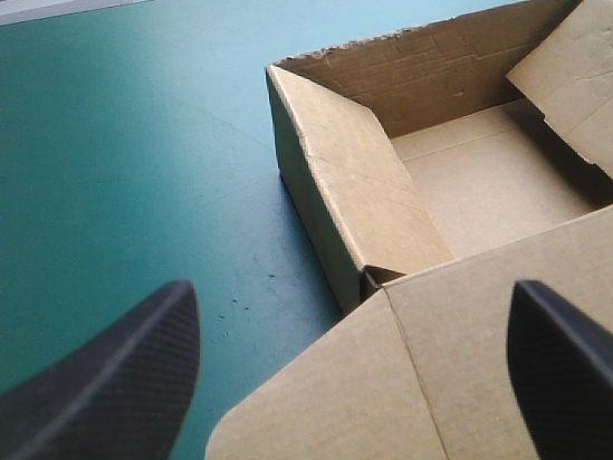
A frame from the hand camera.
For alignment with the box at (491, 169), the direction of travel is right.
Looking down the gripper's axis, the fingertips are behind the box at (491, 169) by 322 mm.
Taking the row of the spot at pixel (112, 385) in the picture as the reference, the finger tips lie above it.
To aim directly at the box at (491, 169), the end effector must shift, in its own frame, down.
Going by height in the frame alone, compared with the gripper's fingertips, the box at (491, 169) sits higher.
